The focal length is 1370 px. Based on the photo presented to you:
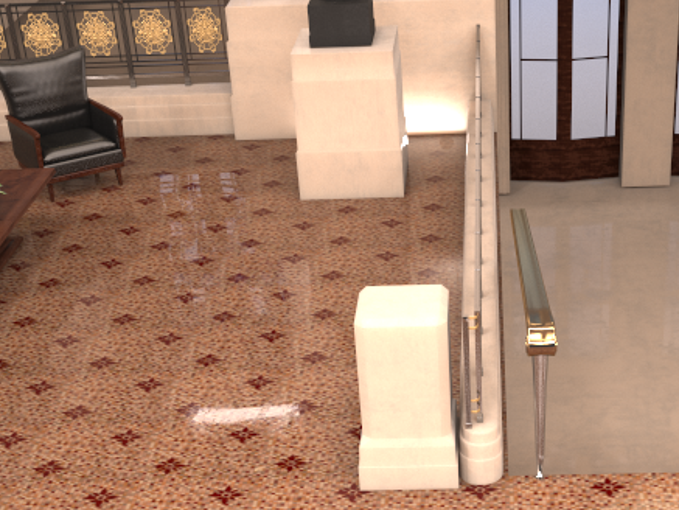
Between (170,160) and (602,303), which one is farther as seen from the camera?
(602,303)

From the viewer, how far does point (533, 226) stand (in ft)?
55.5

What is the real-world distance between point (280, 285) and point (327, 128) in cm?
151

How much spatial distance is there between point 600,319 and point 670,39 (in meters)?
4.41

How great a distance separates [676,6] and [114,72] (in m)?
7.04

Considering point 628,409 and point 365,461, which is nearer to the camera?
point 365,461

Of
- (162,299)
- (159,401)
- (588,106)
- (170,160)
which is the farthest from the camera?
(588,106)

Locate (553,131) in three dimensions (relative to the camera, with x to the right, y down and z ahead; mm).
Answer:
(2746, -1553, 17944)

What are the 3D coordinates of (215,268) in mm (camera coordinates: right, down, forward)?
(-750, 91, 8522)

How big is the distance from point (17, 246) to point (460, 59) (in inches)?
138

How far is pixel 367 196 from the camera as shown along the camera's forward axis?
9467 millimetres

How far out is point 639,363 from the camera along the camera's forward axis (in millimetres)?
13397

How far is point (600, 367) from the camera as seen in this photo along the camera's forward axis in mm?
13370

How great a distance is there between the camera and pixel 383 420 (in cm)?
592

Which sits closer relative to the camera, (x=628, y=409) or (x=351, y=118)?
(x=351, y=118)

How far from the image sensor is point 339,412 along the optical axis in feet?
22.1

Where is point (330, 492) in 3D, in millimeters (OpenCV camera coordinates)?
(-47, 1045, 6047)

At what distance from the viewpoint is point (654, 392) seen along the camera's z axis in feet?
42.1

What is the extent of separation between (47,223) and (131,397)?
271 cm

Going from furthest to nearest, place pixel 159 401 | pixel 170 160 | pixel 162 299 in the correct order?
pixel 170 160, pixel 162 299, pixel 159 401

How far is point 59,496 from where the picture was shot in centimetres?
619

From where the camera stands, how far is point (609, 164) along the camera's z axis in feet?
59.4

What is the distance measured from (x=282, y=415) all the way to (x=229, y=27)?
14.7 feet
